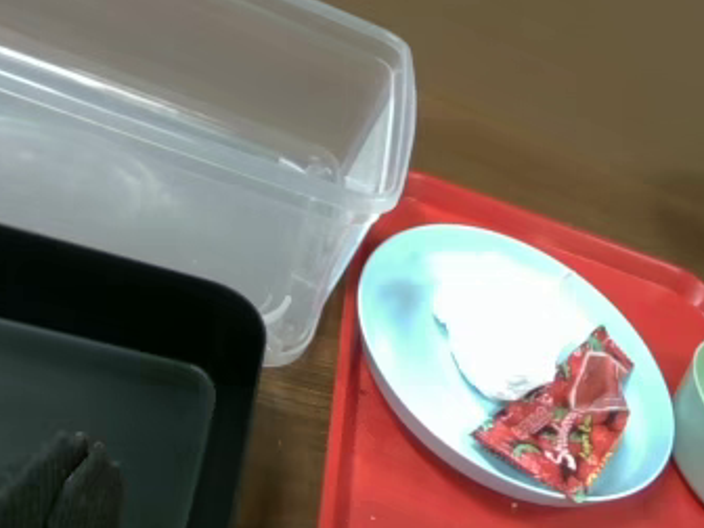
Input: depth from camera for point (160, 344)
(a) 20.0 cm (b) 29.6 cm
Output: (b) 29.6 cm
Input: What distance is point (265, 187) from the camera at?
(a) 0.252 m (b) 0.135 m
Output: (a) 0.252 m
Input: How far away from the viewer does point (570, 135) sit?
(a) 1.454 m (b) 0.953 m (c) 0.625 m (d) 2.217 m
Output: (c) 0.625 m
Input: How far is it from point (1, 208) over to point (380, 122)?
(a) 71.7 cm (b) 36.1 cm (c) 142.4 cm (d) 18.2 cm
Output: (d) 18.2 cm
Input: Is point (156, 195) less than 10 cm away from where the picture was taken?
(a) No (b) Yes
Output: (a) No
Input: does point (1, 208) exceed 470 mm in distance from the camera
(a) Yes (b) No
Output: (b) No
